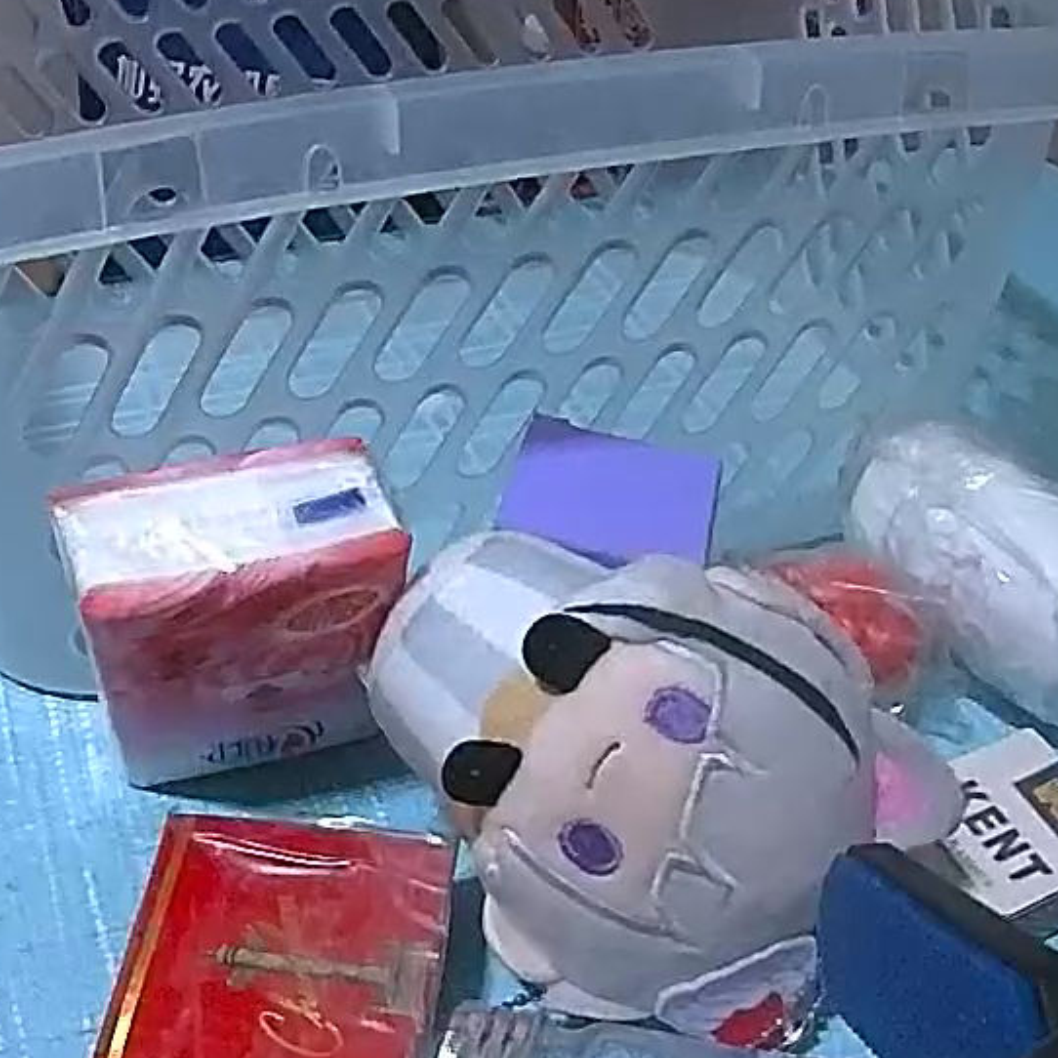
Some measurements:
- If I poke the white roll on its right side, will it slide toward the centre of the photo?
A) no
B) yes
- B
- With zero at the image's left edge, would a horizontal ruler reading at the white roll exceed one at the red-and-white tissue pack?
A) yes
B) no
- A
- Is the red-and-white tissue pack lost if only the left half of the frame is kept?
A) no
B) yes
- A
